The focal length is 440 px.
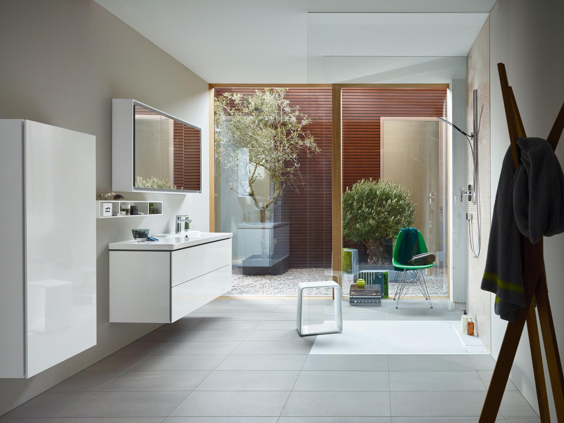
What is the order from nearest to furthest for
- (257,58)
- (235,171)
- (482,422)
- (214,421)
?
(482,422), (214,421), (257,58), (235,171)

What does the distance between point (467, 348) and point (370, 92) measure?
2018 millimetres

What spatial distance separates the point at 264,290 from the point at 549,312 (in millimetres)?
3957

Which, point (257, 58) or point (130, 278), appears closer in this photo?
point (130, 278)

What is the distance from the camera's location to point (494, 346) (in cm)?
315

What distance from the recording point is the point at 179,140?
4497mm

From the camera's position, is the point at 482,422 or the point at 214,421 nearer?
the point at 482,422

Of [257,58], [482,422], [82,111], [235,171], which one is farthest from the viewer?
[235,171]

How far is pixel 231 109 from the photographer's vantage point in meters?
5.58

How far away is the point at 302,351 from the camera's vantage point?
3.51m

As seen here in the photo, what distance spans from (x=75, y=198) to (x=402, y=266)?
2.24 meters

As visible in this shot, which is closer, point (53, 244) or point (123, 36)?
point (53, 244)

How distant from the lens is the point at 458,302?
3.25 m

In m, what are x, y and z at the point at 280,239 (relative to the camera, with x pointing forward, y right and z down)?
(5.36, -0.02, 0.34)

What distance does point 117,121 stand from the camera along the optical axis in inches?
138

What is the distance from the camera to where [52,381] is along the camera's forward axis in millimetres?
2876

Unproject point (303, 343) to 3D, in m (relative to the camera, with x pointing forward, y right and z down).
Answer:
(3.70, 0.18, 1.11)

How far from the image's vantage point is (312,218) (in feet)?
12.3

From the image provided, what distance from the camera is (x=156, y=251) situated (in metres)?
3.42

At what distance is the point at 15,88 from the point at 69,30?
0.69 metres

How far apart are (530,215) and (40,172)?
233 centimetres

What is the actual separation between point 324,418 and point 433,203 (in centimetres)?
166

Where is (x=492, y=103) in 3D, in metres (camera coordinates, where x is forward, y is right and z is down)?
(3.11, 1.48, -0.76)
